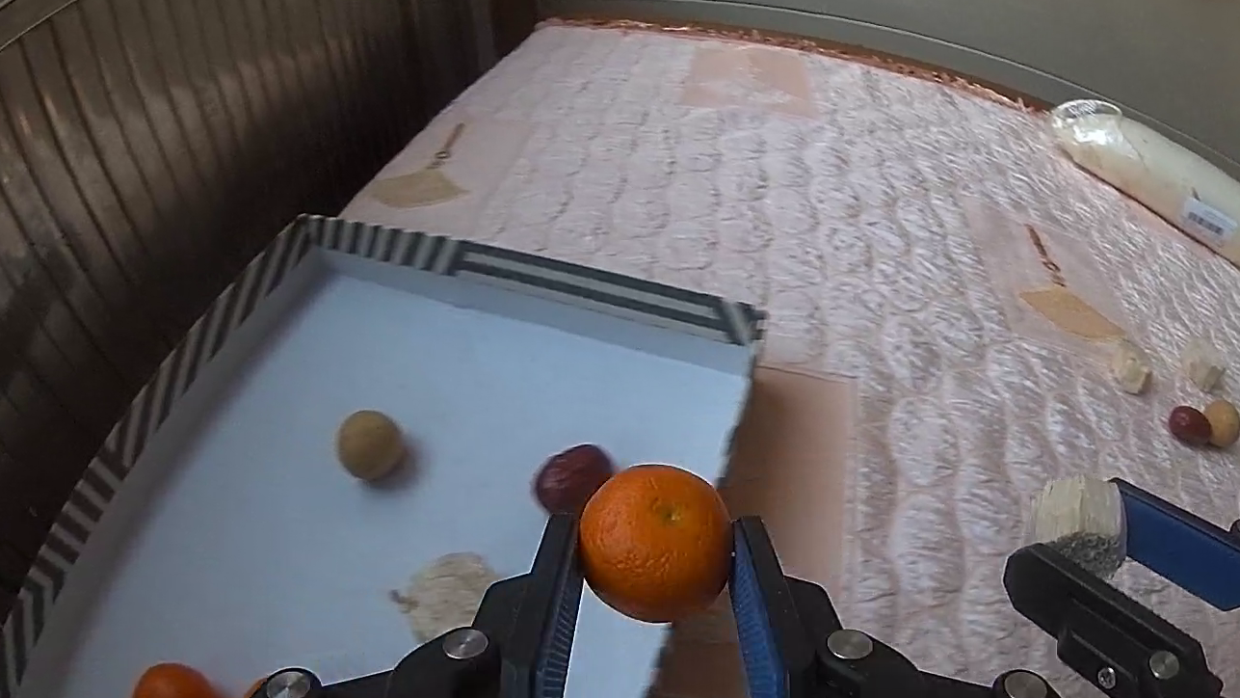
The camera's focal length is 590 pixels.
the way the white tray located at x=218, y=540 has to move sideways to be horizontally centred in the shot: right.
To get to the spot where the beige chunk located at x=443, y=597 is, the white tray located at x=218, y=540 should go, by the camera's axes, 11cm right, 0cm down and 2cm back.
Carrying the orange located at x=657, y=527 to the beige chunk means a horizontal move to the left in the frame.
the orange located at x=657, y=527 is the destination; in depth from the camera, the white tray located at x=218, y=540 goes closer
